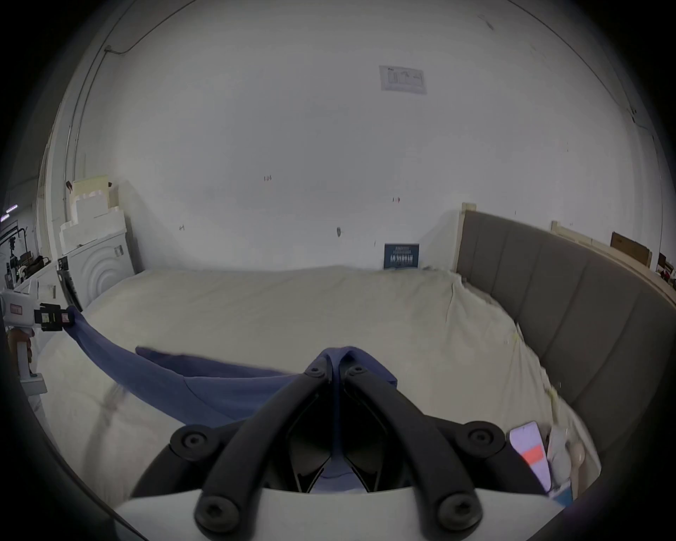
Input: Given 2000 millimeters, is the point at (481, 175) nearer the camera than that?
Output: Yes.
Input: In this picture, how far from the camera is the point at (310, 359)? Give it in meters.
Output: About 0.42 meters.
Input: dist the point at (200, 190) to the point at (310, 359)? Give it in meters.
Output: About 1.08 meters.
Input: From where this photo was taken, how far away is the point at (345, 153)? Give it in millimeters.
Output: About 803 millimeters.
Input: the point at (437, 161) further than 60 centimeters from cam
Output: Yes.
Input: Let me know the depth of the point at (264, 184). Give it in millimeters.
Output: About 876 millimeters.
